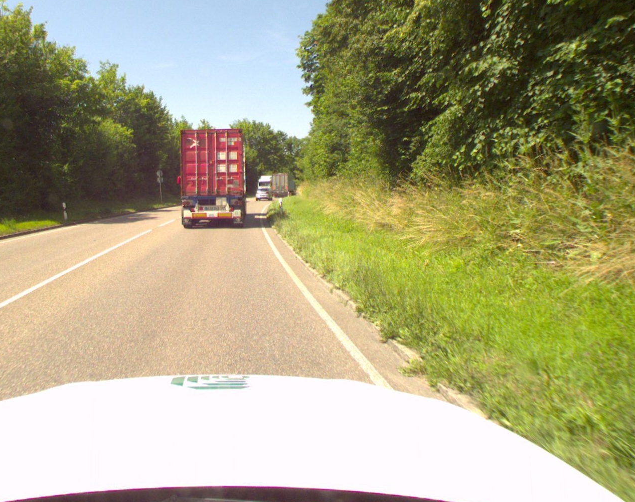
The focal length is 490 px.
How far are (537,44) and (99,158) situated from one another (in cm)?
3422

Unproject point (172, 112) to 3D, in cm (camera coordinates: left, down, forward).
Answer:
(1877, -1750, 5886)

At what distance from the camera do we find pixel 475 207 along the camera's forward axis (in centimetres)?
991

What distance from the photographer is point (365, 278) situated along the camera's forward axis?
6.72m

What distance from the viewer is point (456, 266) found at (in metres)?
8.61

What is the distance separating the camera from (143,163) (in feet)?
155

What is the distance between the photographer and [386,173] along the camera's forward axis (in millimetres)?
16644

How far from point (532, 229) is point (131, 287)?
231 inches

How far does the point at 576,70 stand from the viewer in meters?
8.17

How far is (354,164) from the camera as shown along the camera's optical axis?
2331 centimetres

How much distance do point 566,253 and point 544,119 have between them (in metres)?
2.82

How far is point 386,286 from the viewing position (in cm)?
623

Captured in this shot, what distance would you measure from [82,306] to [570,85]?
296 inches

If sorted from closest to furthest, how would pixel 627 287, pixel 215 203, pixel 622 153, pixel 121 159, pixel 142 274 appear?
1. pixel 627 287
2. pixel 622 153
3. pixel 142 274
4. pixel 215 203
5. pixel 121 159

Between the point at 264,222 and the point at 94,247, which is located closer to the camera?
the point at 94,247

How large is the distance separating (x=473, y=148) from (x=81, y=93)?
30.3 m

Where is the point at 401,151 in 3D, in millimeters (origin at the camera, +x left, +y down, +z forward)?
(-2447, -3149, 16187)

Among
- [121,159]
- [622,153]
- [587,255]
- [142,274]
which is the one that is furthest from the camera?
[121,159]

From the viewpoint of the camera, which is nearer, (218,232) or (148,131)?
(218,232)

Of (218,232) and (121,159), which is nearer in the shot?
(218,232)

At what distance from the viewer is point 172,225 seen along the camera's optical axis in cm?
1792

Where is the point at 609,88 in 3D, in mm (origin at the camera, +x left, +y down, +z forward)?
(-3668, -2159, 7246)

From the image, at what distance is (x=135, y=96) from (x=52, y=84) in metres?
24.5
